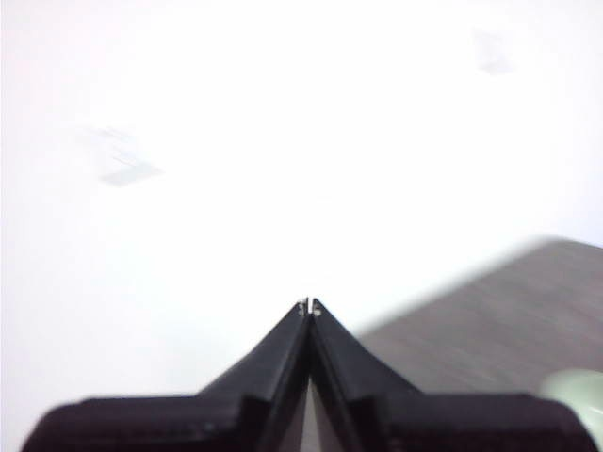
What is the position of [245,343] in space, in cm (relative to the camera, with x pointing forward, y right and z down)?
(88.0, -12.9, 24.0)

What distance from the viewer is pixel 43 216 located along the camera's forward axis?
0.67 m

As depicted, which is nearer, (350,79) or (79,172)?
(79,172)

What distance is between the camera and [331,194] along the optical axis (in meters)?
0.87

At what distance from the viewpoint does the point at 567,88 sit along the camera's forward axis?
100.4 cm

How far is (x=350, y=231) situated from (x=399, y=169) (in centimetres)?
16.8

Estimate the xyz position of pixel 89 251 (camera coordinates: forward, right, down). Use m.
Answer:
(0.708, -0.361, 0.042)

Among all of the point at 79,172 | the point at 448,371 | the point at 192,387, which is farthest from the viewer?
the point at 192,387

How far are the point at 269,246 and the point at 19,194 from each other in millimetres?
420

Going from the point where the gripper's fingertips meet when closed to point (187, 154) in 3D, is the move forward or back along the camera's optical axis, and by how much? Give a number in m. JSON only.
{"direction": "forward", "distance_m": 0.604}

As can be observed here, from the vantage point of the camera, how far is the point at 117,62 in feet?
2.17

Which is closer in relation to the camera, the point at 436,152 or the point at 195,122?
the point at 195,122

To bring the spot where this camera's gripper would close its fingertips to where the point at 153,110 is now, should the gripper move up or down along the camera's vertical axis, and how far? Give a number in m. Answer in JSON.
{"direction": "up", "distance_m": 0.216}

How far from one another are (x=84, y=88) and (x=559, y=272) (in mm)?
1067

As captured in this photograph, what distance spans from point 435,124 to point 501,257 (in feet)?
1.32

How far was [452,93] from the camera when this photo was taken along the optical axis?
35.68 inches

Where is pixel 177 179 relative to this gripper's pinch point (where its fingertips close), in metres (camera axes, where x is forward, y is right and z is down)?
(0.606, -0.225, -0.109)

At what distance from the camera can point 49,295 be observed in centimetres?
70.0

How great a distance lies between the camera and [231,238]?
0.81 m

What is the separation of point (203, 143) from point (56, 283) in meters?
0.33

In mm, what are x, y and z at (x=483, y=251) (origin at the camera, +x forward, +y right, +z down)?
(1062, 434, 63)

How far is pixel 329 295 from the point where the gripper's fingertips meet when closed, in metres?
0.82

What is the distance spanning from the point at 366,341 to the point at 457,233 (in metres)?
0.34

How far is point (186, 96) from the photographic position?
71.4cm

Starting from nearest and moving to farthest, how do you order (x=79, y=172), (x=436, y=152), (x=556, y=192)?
(x=79, y=172), (x=436, y=152), (x=556, y=192)

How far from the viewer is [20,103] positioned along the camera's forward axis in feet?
2.04

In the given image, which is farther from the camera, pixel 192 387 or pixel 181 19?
pixel 192 387
